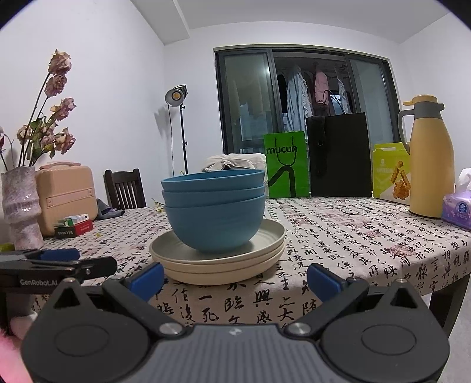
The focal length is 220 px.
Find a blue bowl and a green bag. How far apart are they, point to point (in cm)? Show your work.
Blue bowl: pixel (215, 228), depth ≈ 27.8 cm
Green bag: pixel (285, 149), depth ≈ 87.9 cm
Difference across the image ≈ 36.9 cm
Depth difference = 87.9 - 27.8 = 60.1 cm
Total distance = √(difference across the image² + depth difference²) = √(36.9² + 60.1²) = 70.5 cm
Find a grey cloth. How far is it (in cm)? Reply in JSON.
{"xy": [105, 211], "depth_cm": 89.1}
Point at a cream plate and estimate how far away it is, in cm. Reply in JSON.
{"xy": [165, 247], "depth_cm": 33.9}
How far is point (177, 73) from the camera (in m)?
2.153
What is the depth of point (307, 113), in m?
2.718
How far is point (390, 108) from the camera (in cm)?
218.3
